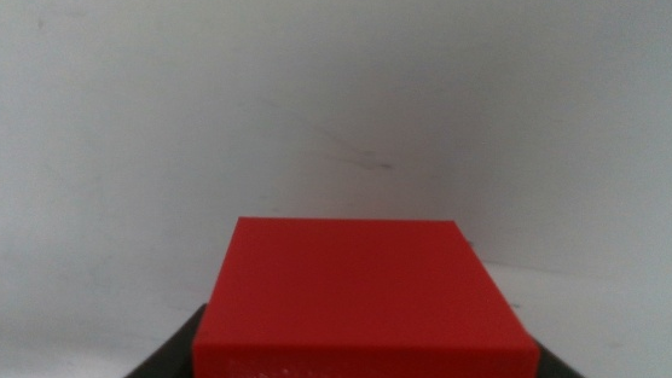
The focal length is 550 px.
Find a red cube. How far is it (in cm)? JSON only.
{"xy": [361, 327], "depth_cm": 8.9}
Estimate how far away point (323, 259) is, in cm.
11.4
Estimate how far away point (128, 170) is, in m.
0.162
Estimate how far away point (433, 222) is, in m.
0.136
